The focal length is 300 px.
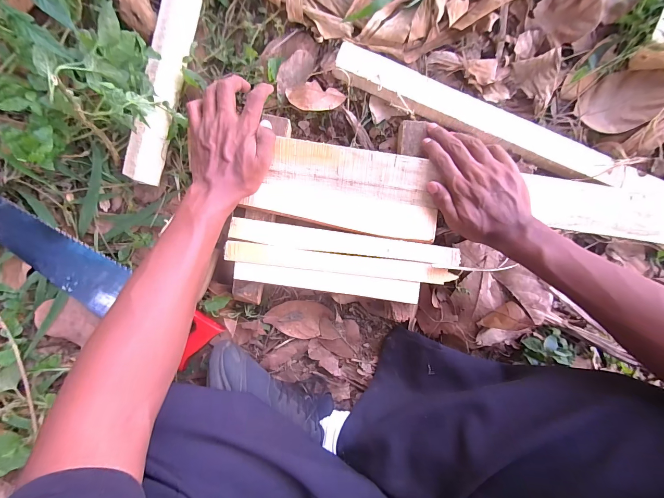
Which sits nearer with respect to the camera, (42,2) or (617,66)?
(42,2)

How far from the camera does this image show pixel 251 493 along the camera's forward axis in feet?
1.03

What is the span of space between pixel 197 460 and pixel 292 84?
0.46 metres

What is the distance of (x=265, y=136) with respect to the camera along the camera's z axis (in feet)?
1.17

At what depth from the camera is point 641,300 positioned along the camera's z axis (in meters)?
0.26

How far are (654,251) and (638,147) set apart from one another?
0.14 m

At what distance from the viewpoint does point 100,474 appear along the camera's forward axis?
0.19 metres

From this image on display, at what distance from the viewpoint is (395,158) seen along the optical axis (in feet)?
1.22

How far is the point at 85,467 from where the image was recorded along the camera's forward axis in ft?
0.61

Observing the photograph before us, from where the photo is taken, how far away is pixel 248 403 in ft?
1.29

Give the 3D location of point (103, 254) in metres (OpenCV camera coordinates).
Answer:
(-0.322, 0.007, 0.420)

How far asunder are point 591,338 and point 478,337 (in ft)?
0.43

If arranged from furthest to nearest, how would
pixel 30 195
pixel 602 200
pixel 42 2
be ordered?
pixel 30 195 > pixel 602 200 > pixel 42 2

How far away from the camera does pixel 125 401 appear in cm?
22.1

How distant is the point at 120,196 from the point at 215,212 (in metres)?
0.20

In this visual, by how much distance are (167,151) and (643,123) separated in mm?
620

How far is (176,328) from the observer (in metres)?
0.27

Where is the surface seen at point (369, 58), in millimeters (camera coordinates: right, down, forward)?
(50, -253, 394)

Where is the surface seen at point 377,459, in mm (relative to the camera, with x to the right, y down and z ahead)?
(57, 263, 372)

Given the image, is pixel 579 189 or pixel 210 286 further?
pixel 210 286

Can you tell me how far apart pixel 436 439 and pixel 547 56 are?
1.602ft

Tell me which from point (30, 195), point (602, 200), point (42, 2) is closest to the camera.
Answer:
point (42, 2)
